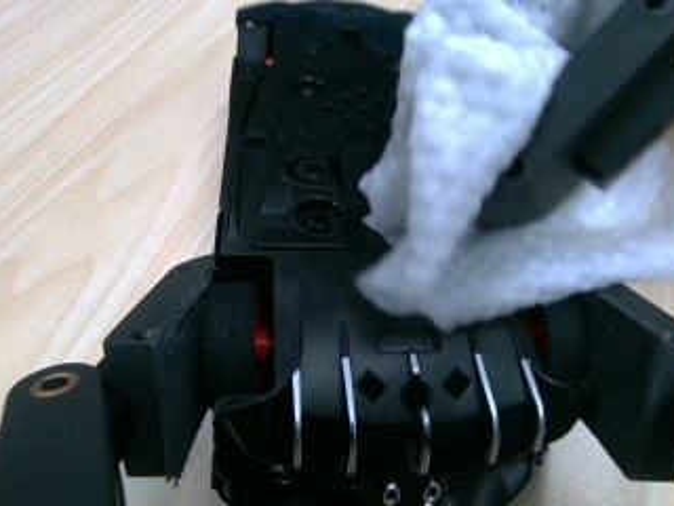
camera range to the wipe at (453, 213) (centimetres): 6.3
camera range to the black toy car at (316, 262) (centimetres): 7.8
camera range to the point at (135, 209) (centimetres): 14.4
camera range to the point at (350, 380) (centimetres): 6.5
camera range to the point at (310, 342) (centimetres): 6.8
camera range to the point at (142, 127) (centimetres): 16.3
